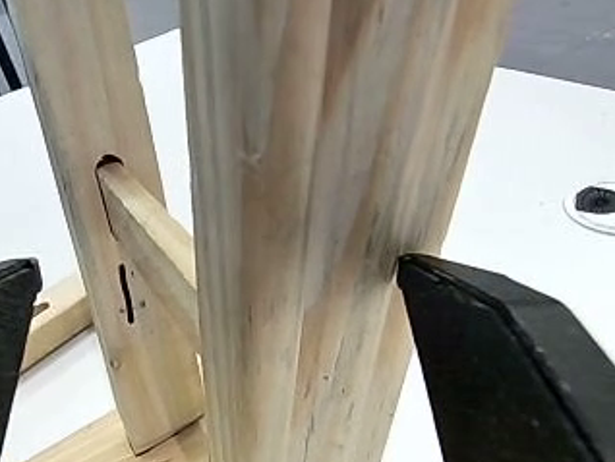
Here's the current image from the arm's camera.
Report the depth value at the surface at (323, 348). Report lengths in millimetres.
104 mm from the camera.
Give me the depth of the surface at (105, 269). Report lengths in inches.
Its depth is about 8.0 in.
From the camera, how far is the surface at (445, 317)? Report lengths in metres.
Its depth is about 0.085 m.
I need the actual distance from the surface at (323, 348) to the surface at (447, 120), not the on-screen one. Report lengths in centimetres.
About 4.3 cm, straight-line.
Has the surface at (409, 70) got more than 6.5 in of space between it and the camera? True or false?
False.
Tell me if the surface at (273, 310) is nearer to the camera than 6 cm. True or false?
False.
